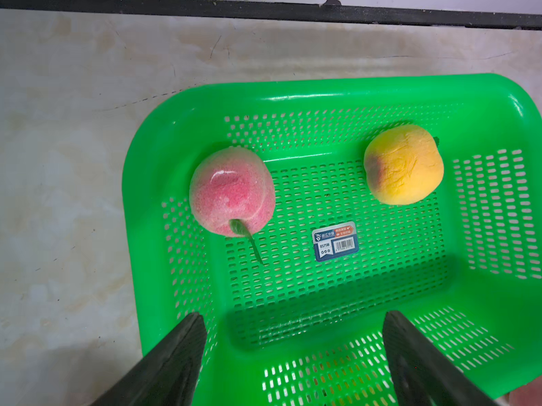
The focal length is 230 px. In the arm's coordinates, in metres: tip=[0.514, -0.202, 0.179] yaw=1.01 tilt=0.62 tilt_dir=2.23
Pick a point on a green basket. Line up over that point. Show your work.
Green basket: pixel (460, 259)
Where the gripper would land: (257, 265)
Gap right in the image: about 0.264 m
Gap up in the image: about -0.004 m
Image right, in the arm's axes = (cos(yaw), sin(yaw)) = (cos(1.01), sin(1.01)) = (0.532, 0.847)
Image up, in the arm's axes = (-sin(yaw), cos(yaw)) = (-0.847, 0.532)
Move = gap right * image right + gap up * image up = 0.264 * (0.532, 0.847) + (-0.004) * (-0.847, 0.532) = (0.144, 0.221) m
New position = tip + move = (0.514, -0.202) + (0.144, 0.221) = (0.658, 0.019) m
Distance to move = sqrt(0.144^2 + 0.221^2) = 0.264 m
Already lined up (within 0.02 m)? 0.264 >= 0.02, so no
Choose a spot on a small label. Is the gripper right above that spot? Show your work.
Small label: pixel (335, 239)
Where the gripper would land: (257, 265)
Gap right in the image: about 0.087 m
Gap up in the image: about 0.023 m
Image right, in the arm's axes = (cos(yaw), sin(yaw)) = (cos(1.01), sin(1.01)) = (0.532, 0.847)
Image up, in the arm's axes = (-sin(yaw), cos(yaw)) = (-0.847, 0.532)
Move = gap right * image right + gap up * image up = 0.087 * (0.532, 0.847) + 0.023 * (-0.847, 0.532) = (0.027, 0.086) m
New position = tip + move = (0.514, -0.202) + (0.027, 0.086) = (0.541, -0.116) m
Distance to move = sqrt(0.027^2 + 0.086^2) = 0.090 m
Lined up (within 0.02 m)? 0.090 >= 0.02, so no
